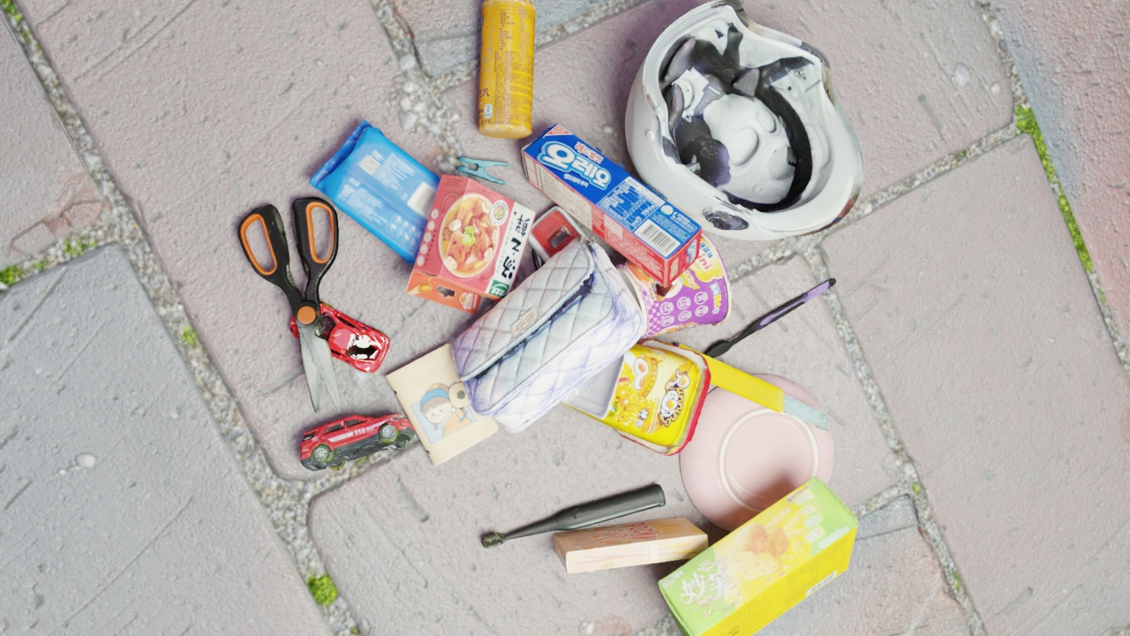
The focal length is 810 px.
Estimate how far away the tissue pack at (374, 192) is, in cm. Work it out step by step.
Edge pixels: (312, 175), (416, 258)
True size across the line of sight ≈ 14.0 cm
Size in pixels = √((416 − 312)² + (258 − 175)²) = 133 px
Depth = focal length × true size / size in pixels = 810 × 14.0 / 133 = 85.3 cm
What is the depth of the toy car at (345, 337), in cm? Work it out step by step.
Edge pixels: (292, 319), (381, 364)
True size across the line of sight ≈ 10.6 cm
Size in pixels = √((381 − 292)² + (364 − 319)²) = 100 px
Depth = focal length × true size / size in pixels = 810 × 10.6 / 100 = 85.9 cm
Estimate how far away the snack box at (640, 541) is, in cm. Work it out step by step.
Edge pixels: (557, 555), (707, 535)
True size across the line of sight ≈ 16.9 cm
Size in pixels = √((707 − 557)² + (555 − 535)²) = 151 px
Depth = focal length × true size / size in pixels = 810 × 16.9 / 151 = 90.7 cm
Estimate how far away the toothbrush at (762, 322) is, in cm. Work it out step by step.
Edge pixels: (706, 355), (835, 280)
True size across the line of sight ≈ 17.6 cm
Size in pixels = √((835 − 706)² + (355 − 280)²) = 149 px
Depth = focal length × true size / size in pixels = 810 × 17.6 / 149 = 95.7 cm
